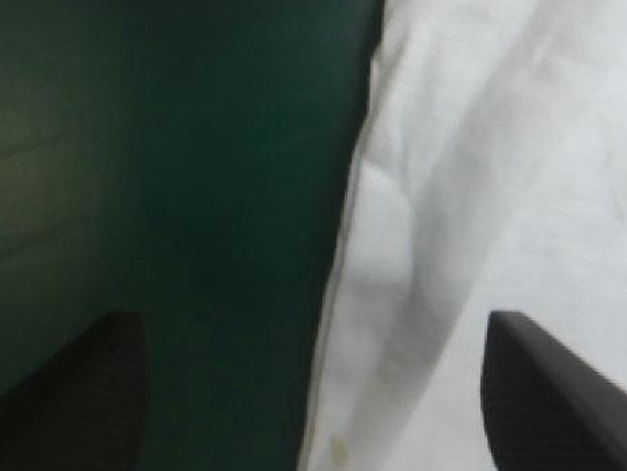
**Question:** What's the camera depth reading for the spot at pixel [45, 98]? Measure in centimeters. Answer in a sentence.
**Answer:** The camera is 14 centimeters from the spot at pixel [45, 98].

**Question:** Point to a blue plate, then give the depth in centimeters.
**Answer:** The camera can't see the blue plate from here.

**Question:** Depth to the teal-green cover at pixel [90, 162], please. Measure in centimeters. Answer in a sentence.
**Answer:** The depth is 14 centimeters.

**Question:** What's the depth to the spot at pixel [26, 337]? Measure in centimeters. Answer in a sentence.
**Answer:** Its depth is about 16 centimeters.

